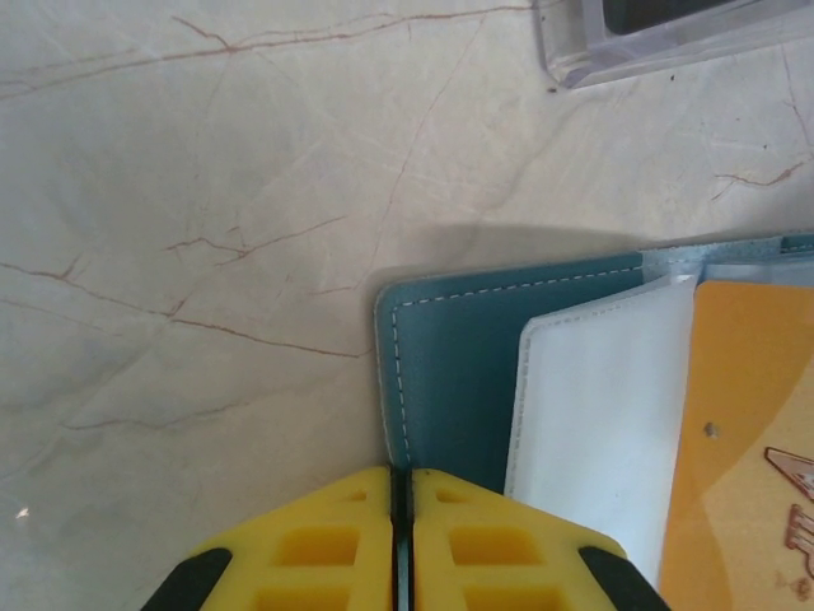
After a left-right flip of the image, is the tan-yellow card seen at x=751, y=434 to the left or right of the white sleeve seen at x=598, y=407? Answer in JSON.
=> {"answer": "left"}
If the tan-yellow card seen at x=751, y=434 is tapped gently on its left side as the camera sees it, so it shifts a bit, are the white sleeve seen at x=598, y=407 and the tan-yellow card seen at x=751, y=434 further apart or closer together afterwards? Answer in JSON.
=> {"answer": "further apart"}
